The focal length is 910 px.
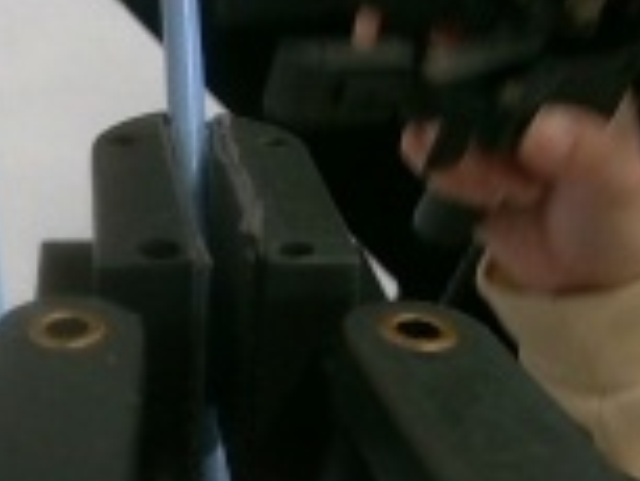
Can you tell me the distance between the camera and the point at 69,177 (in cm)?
42.1

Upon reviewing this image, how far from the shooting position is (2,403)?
0.216ft

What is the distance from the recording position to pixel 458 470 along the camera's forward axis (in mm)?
64

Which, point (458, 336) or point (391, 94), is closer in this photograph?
point (458, 336)

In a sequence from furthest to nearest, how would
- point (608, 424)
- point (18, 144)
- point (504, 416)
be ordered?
point (18, 144) → point (608, 424) → point (504, 416)

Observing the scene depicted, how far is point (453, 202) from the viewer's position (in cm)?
37.0

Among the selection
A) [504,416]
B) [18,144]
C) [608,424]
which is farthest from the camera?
[18,144]

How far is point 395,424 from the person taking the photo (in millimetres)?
70

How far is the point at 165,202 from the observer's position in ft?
0.33

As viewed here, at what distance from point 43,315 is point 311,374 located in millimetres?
27

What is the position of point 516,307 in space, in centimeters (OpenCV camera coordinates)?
(7.5, 2.7, 38.1)

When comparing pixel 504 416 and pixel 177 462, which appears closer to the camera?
pixel 504 416

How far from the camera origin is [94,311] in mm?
80

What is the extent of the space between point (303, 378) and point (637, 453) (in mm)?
325

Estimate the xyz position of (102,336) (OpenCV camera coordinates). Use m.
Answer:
(-0.019, 0.008, 0.076)

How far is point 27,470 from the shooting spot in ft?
0.20

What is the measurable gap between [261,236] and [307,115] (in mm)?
209

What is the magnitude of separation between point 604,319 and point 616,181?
6.4cm

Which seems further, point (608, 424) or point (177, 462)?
point (608, 424)

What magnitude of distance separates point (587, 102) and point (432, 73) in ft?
0.16

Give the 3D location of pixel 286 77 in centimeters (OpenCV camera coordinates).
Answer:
(-1.1, -5.1, 29.0)

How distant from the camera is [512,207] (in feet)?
1.19

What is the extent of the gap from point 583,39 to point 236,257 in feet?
0.78
